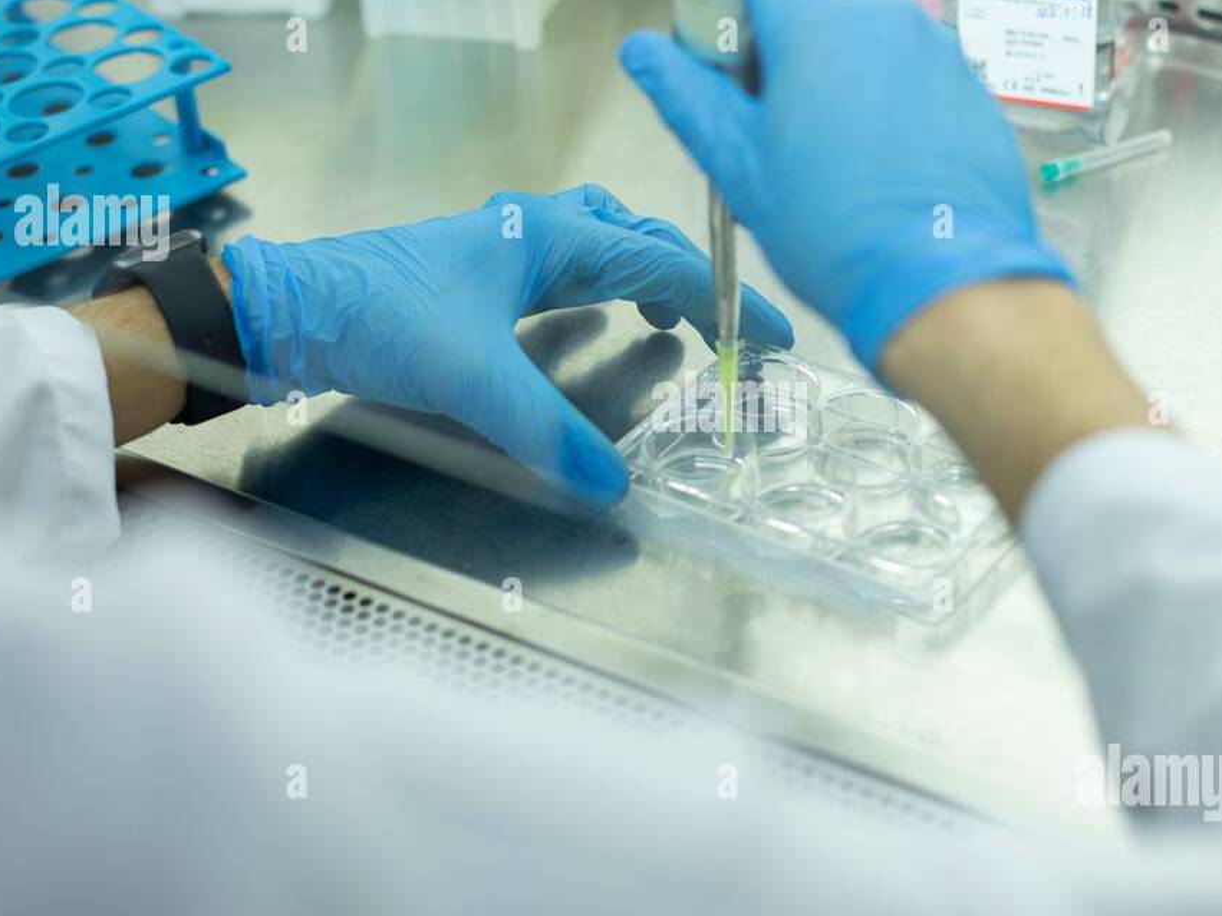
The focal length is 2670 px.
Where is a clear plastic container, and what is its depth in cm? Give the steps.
Pixel: (817, 487)
Edge pixels: (628, 435), (1008, 547)
Size in the image = sqrt((1008 - 628)^2 + (547 - 435)^2) = 396 px
Physical size: about 12.8 cm
Depth = focal length * physical size / size in the image = 2670 * 12.8 / 396 = 86.3 cm
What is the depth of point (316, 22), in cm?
113.0
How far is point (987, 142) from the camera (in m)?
0.771
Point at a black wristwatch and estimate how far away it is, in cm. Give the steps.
Pixel: (188, 318)
Edge pixels: (145, 249), (230, 411)
Size in the image = sqrt((230 - 145)^2 + (411 - 249)^2) = 183 px
Physical size: about 6.1 cm
Depth = focal length * physical size / size in the image = 2670 * 6.1 / 183 = 89.0 cm
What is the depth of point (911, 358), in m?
0.733
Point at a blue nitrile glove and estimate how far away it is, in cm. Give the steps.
Pixel: (470, 316)
Edge pixels: (241, 322), (779, 316)
Size in the image = sqrt((779 - 241)^2 + (322 - 316)^2) = 538 px
Physical size: about 18.0 cm
Depth = focal length * physical size / size in the image = 2670 * 18.0 / 538 = 89.3 cm
